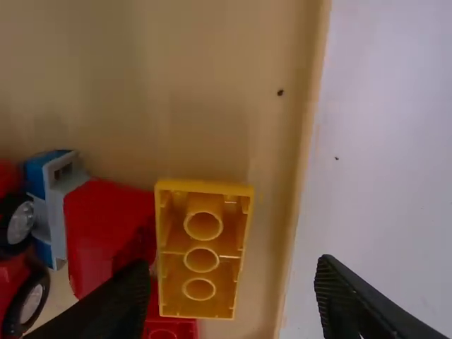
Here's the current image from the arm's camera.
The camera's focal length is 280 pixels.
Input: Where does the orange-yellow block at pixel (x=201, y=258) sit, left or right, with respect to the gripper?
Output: left
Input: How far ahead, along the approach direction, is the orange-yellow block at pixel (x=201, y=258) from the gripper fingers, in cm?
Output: 1.1 cm
